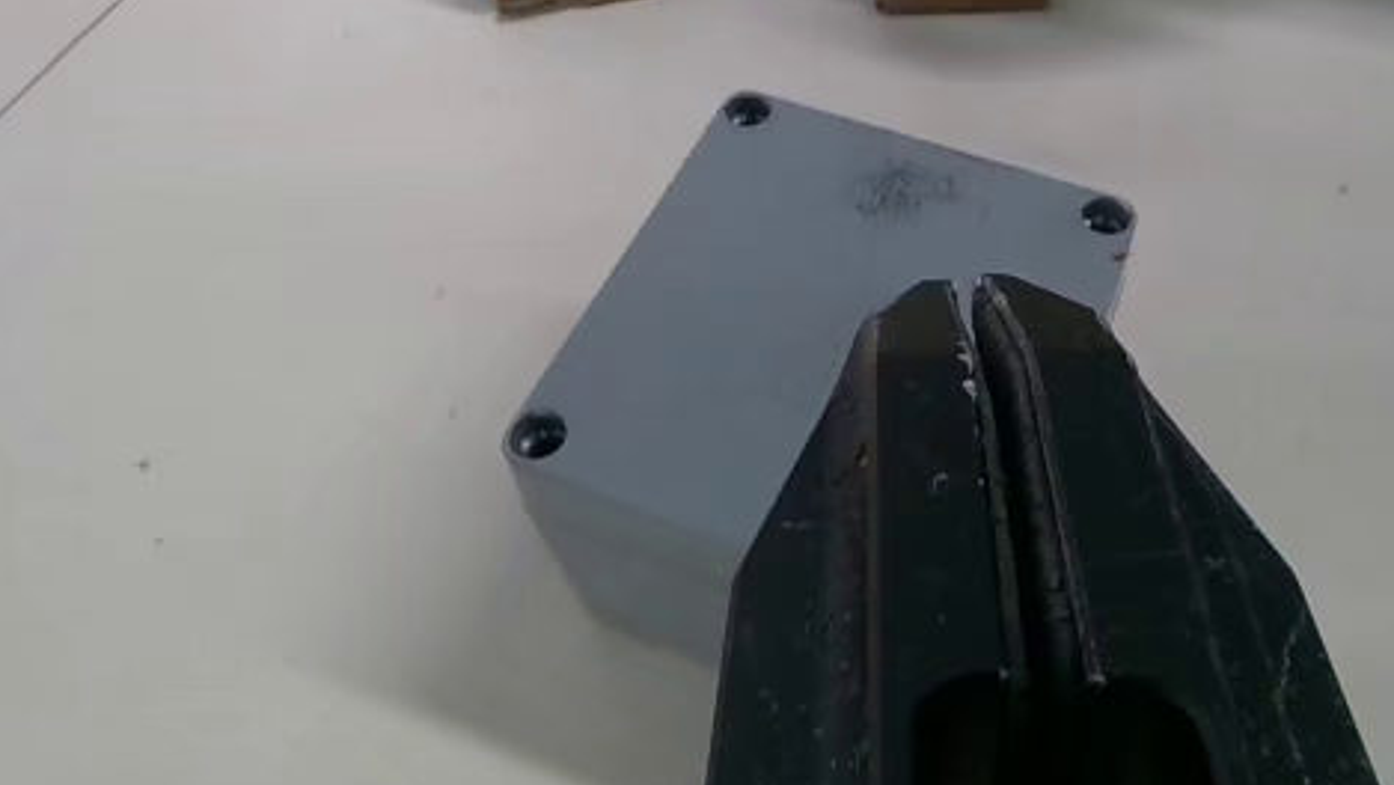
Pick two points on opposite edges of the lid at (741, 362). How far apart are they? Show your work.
Physical size: about 8.8 cm
Edge pixels: (544, 535), (976, 158)
Size in pixels = sqrt((976 - 544)^2 + (535 - 158)^2) = 573 px
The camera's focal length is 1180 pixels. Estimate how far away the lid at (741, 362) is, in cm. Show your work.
Depth = focal length * physical size / size in pixels = 1180 * 8.8 / 573 = 18.1 cm
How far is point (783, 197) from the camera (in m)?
0.19
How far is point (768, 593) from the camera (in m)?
0.07
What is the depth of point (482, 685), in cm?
19.3
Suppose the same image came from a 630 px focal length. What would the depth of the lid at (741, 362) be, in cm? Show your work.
Depth = focal length * physical size / size in pixels = 630 * 8.8 / 573 = 9.7 cm
